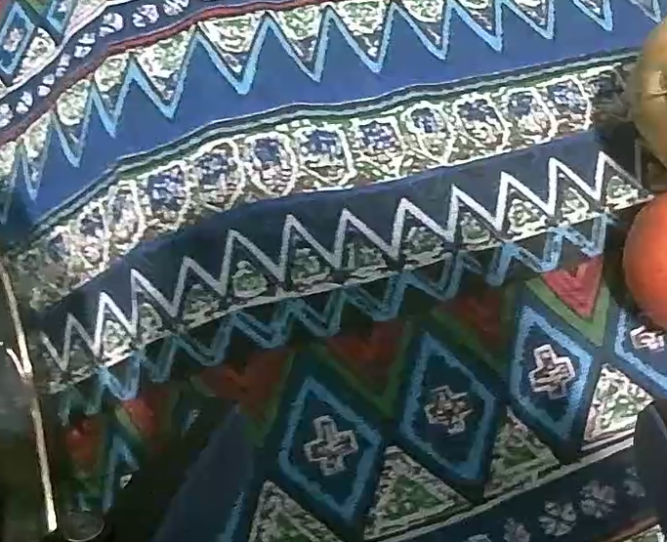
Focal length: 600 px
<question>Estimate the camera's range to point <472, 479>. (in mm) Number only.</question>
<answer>151</answer>
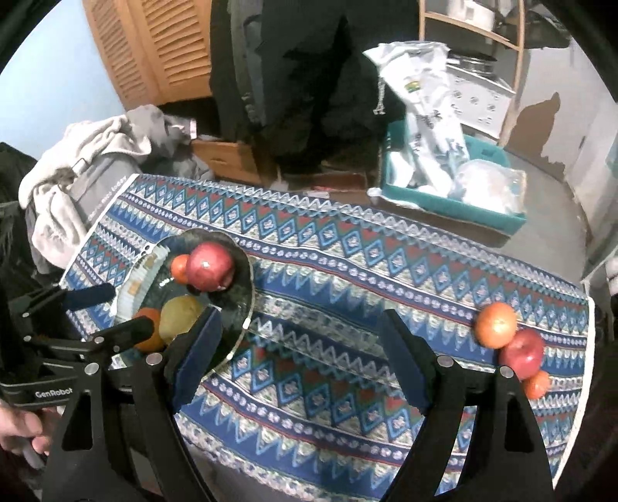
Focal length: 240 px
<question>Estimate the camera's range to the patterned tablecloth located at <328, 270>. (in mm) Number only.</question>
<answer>309</answer>
